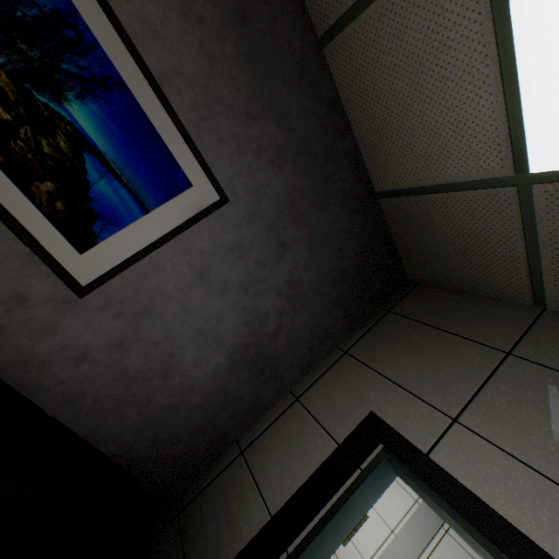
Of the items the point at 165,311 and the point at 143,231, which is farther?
the point at 165,311

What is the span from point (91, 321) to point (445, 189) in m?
2.07

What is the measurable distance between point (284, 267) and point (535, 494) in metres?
1.51

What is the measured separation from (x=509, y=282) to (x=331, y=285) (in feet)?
3.49

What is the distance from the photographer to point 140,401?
1584 millimetres

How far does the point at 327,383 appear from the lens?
6.34 feet

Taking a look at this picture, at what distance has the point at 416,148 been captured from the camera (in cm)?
161

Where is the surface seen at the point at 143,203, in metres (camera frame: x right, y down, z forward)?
(-0.68, -0.38, 1.40)

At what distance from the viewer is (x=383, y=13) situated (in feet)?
4.32

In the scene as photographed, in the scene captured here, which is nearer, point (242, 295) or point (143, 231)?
point (143, 231)

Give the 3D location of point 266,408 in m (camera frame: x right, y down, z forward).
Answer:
(-0.09, 0.92, 1.99)

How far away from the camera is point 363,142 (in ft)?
6.15

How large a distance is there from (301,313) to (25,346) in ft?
4.92

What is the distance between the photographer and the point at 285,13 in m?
1.55

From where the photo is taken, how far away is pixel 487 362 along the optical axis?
152 cm

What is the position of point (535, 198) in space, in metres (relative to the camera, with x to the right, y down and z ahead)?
(1.19, -0.38, 1.30)

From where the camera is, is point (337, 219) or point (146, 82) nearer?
point (146, 82)

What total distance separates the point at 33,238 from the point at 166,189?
61cm

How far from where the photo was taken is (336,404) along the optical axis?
5.78ft

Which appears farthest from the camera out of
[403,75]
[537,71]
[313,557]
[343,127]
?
[343,127]

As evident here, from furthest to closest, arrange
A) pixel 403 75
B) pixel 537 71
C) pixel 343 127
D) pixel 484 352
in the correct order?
1. pixel 343 127
2. pixel 484 352
3. pixel 403 75
4. pixel 537 71

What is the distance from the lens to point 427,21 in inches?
47.5

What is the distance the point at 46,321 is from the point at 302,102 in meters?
1.81
